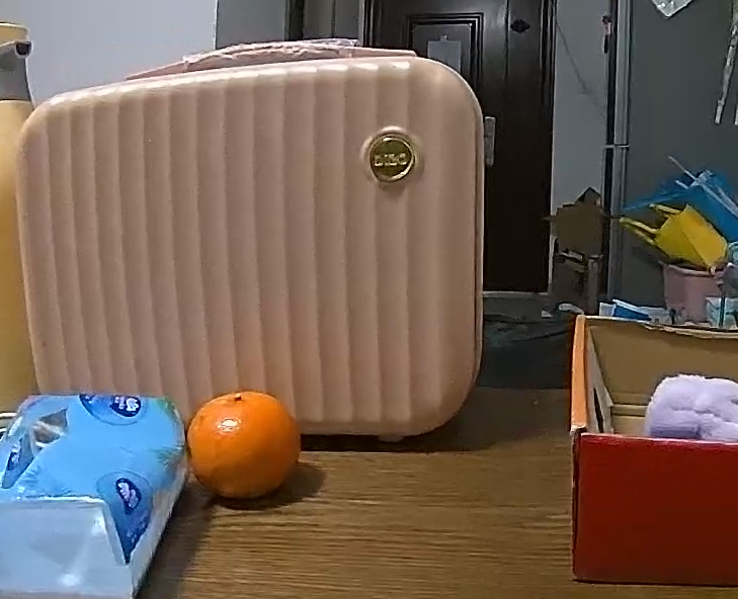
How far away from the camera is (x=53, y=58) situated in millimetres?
2702

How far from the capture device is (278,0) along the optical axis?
3216 mm

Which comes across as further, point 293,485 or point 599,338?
point 599,338

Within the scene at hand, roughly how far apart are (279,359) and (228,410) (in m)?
0.062

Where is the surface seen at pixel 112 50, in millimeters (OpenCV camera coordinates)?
(-994, -957, 2654)

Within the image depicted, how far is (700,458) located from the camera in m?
0.272

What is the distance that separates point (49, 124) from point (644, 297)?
2.737 meters

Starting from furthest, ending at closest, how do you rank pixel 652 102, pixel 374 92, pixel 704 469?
pixel 652 102
pixel 374 92
pixel 704 469

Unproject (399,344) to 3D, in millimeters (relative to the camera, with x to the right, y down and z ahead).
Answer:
(18, 26, 439)

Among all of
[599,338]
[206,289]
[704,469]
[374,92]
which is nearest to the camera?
[704,469]

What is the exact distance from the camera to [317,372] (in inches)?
17.75

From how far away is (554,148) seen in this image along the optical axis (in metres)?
4.541

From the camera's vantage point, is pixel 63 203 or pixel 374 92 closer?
pixel 374 92

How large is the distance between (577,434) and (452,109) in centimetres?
20.8

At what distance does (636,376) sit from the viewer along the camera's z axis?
1.615ft

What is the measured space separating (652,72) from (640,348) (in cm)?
259.8

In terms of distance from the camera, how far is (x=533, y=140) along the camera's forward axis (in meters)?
4.556

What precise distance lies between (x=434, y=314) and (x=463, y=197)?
68 mm

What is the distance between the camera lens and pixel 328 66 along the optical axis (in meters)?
0.420

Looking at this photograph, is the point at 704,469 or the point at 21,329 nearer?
the point at 704,469

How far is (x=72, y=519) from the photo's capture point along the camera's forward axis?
289 millimetres

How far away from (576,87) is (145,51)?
2.769 m

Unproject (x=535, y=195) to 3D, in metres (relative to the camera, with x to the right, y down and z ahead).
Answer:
(1.009, -0.660, 4.625)
